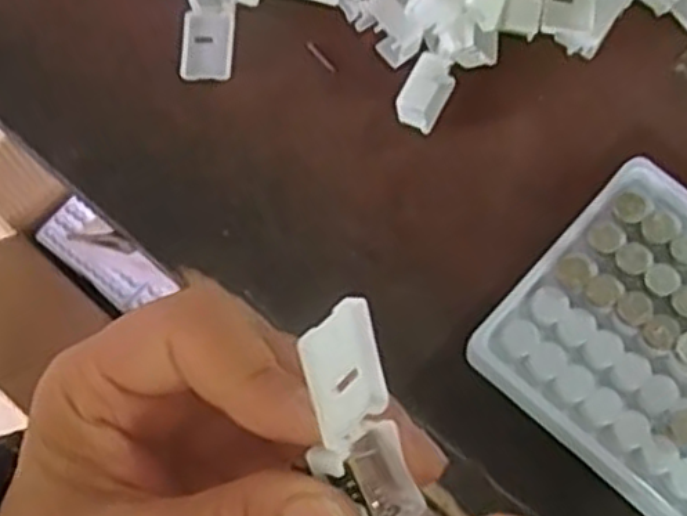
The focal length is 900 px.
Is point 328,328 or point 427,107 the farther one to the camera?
point 427,107

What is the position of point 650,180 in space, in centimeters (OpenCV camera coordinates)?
(10.9, -2.7, 32.7)

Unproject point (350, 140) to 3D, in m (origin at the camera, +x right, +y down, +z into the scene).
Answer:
(0.002, -0.046, 0.353)

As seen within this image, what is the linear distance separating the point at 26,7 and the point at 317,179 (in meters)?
0.143

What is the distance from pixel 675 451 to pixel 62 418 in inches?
7.80

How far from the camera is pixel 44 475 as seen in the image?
0.211 metres

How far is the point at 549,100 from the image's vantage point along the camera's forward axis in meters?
0.359

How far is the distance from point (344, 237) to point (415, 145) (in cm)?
4.6

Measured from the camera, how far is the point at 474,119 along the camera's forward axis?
0.357 m

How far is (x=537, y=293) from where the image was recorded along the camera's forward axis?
31.5cm

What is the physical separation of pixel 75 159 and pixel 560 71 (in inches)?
7.67

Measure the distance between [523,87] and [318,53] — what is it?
8.2cm

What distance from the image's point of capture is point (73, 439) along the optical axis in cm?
21.0

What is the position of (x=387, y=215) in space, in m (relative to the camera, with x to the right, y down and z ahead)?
(0.017, -0.016, 0.347)

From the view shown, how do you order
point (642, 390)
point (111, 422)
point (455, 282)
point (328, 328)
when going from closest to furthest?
point (328, 328), point (111, 422), point (642, 390), point (455, 282)

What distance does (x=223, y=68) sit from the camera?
0.359 meters

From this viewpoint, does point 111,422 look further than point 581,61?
No

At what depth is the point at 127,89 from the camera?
1.174 ft

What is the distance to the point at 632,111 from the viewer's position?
14.10 inches

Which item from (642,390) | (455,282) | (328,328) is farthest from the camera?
(455,282)

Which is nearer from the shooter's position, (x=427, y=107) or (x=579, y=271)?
(x=579, y=271)

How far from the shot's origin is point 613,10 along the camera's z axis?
1.172 ft

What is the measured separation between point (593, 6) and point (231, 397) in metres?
0.240
